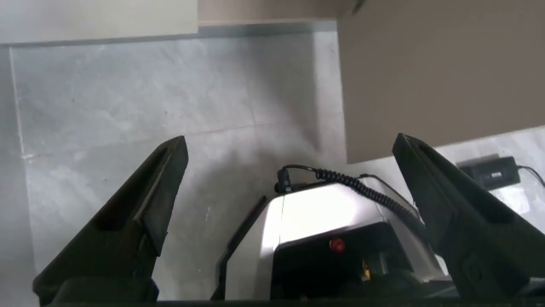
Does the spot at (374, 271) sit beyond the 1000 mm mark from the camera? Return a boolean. false
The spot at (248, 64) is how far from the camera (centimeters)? about 81.3 cm
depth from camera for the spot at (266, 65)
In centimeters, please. about 82.7 cm
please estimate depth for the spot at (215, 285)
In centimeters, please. about 71.3 cm
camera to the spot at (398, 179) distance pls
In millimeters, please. about 874 mm
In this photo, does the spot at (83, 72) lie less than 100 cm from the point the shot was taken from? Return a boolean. true
